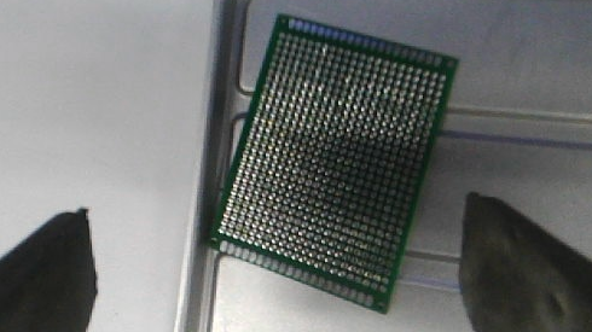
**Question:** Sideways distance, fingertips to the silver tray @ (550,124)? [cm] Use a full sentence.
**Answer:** Measured left/right from the fingertips, the silver tray sits 8.0 cm to the right.

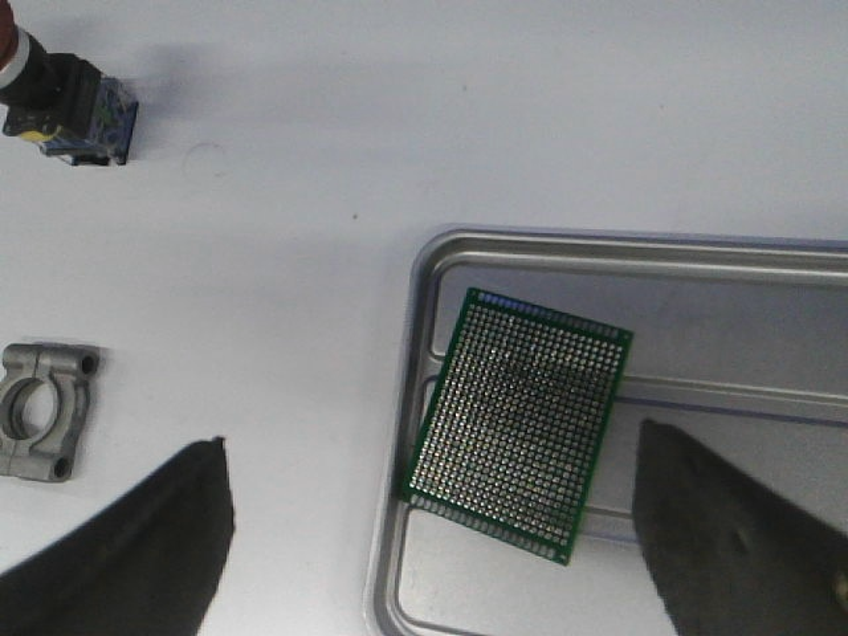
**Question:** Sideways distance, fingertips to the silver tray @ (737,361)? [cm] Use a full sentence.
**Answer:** Measured left/right from the fingertips, the silver tray sits 10.0 cm to the right.

